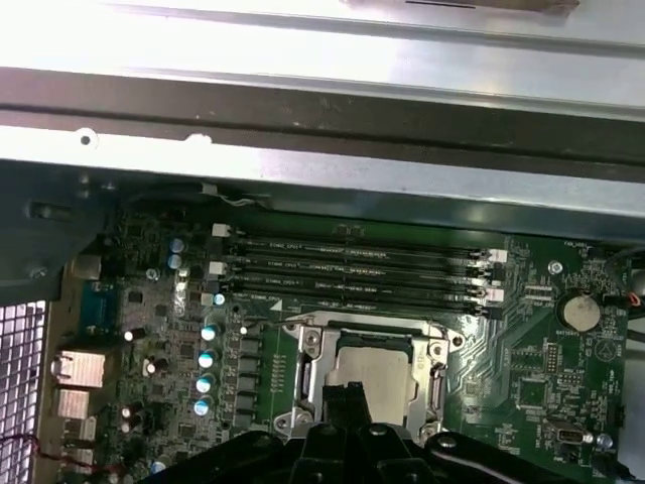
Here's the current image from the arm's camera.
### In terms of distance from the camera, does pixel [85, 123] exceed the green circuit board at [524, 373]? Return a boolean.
false

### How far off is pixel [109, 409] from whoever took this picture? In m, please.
0.224 m

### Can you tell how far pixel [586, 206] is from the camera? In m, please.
0.078 m

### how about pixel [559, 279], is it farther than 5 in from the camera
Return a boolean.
true

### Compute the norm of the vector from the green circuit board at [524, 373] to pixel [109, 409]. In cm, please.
23.6 cm

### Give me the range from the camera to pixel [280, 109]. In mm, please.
78 mm

